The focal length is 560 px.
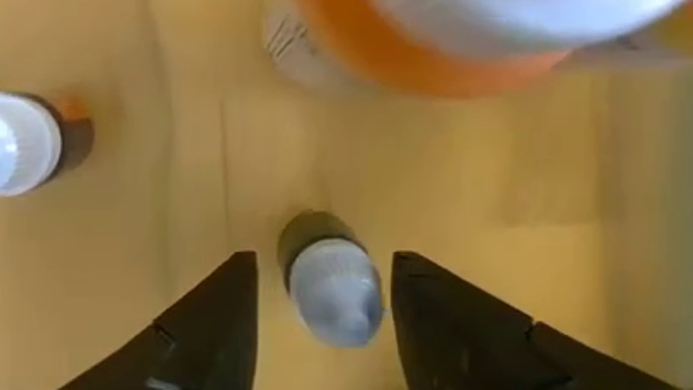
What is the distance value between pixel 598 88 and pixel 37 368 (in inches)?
6.22

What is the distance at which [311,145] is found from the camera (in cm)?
13.7

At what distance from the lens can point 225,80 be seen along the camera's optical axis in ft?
0.425

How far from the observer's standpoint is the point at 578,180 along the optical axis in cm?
15.3

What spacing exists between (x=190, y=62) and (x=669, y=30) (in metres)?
0.093

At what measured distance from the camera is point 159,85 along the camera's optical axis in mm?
127

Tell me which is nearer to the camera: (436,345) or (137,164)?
(436,345)

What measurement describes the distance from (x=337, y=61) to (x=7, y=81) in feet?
0.306

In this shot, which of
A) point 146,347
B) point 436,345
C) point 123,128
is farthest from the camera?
point 123,128

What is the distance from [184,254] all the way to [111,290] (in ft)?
0.066

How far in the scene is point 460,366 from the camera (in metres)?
0.083

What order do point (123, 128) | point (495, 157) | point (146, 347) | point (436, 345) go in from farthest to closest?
point (495, 157), point (123, 128), point (436, 345), point (146, 347)

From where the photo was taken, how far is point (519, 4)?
0.040 m

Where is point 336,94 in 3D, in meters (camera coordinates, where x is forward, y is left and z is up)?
(0.135, 0.003, 0.024)

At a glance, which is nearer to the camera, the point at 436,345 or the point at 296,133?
the point at 436,345

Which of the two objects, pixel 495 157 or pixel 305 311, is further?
pixel 495 157

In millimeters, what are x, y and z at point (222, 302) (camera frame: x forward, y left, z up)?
(80, 18, -16)

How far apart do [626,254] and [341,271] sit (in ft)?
0.316

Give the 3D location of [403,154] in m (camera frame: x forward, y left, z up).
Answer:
(0.142, -0.014, 0.010)

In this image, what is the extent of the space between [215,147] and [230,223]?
0.019 meters

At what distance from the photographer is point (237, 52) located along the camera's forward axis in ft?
0.423

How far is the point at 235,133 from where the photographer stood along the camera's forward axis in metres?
0.132

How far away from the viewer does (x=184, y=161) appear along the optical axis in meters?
0.131
